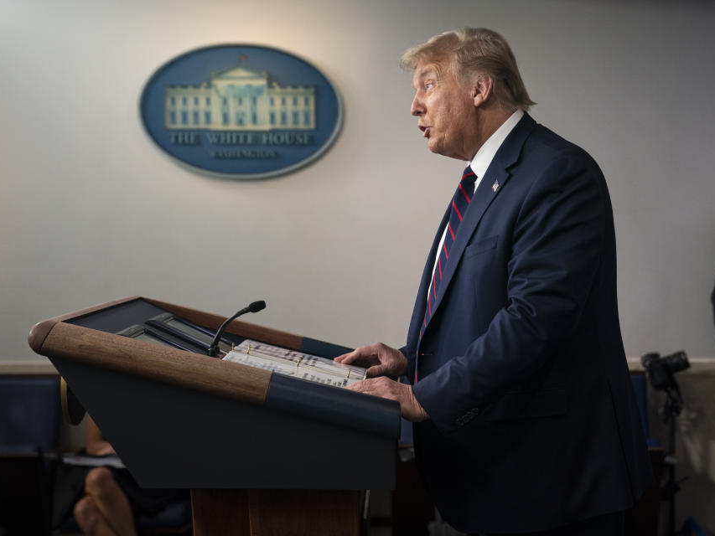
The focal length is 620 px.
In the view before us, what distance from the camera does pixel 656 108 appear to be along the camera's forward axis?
10.4ft

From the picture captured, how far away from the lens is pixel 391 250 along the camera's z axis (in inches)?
125

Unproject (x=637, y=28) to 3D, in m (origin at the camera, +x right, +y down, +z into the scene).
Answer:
(1.44, -1.23, 3.16)

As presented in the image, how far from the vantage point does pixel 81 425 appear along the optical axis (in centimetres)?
303

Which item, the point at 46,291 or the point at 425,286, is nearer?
the point at 425,286

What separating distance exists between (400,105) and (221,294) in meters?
1.32

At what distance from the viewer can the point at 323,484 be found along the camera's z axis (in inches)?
39.8

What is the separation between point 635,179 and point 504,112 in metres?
2.08

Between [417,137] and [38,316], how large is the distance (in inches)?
83.1

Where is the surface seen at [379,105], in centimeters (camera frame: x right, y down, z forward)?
(11, -83, 314)

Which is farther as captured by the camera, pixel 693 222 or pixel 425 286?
pixel 693 222

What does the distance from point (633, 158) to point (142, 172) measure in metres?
2.51

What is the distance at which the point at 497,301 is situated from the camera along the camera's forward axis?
125 centimetres

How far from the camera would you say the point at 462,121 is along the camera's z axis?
56.5 inches

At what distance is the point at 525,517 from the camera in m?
1.22

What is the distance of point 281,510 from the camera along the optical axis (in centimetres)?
110

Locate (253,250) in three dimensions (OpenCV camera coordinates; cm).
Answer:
(-53, -9, 316)

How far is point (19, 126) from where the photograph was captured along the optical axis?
123 inches

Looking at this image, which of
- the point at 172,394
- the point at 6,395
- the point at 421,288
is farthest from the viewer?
the point at 6,395

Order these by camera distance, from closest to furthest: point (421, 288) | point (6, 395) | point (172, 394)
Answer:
point (172, 394) < point (421, 288) < point (6, 395)

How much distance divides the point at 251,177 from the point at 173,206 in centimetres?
42

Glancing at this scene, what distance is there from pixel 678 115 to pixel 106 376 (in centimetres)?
315
